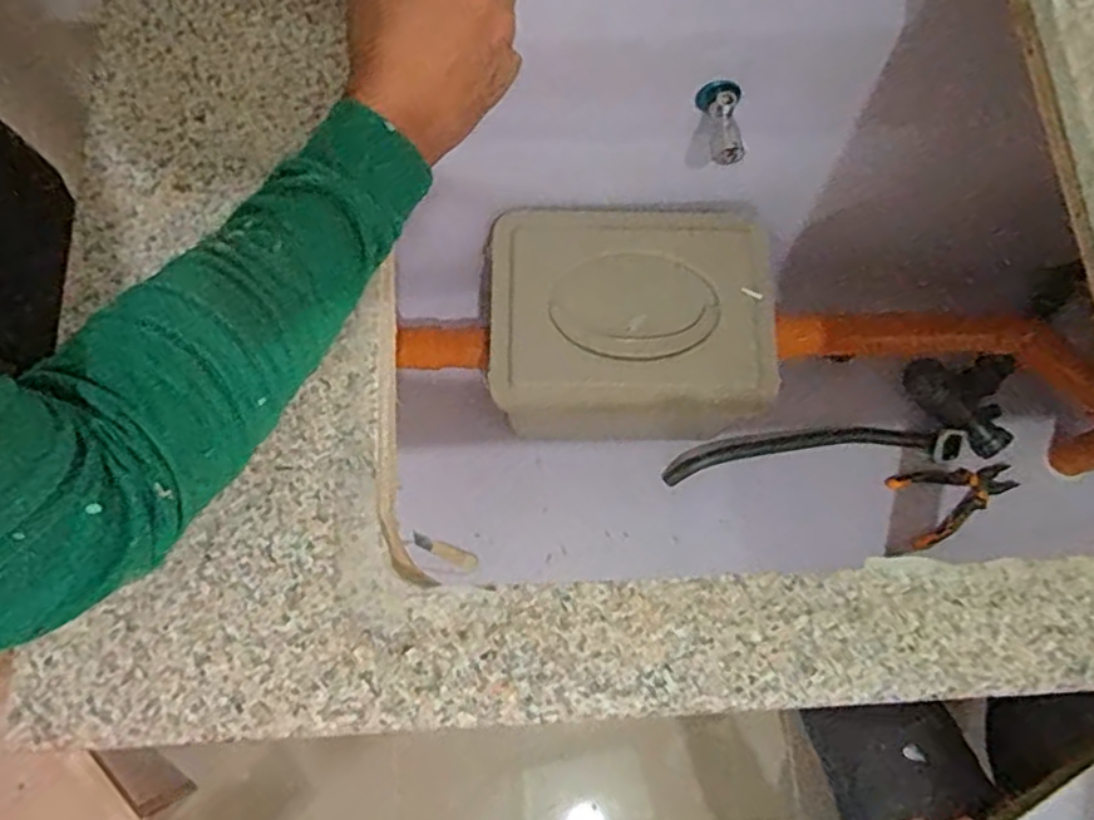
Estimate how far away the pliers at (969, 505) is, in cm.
113.3
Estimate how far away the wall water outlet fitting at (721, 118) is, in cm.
78.1
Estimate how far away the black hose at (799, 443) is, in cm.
113.5
